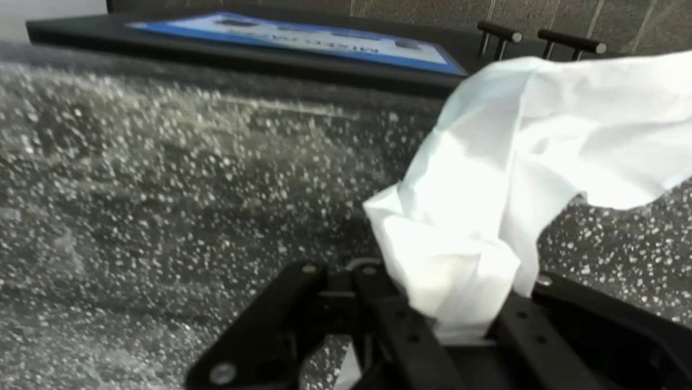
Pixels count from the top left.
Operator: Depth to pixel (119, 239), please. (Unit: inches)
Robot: Approximately 7.3 inches.
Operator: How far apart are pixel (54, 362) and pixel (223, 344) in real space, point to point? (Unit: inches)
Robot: Approximately 8.2 inches.
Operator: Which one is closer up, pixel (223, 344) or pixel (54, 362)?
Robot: Pixel (223, 344).
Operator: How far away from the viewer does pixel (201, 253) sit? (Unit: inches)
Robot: Approximately 7.4 inches.
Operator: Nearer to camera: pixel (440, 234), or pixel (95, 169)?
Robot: Pixel (440, 234).
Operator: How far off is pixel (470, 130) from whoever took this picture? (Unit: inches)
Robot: Approximately 4.8 inches.
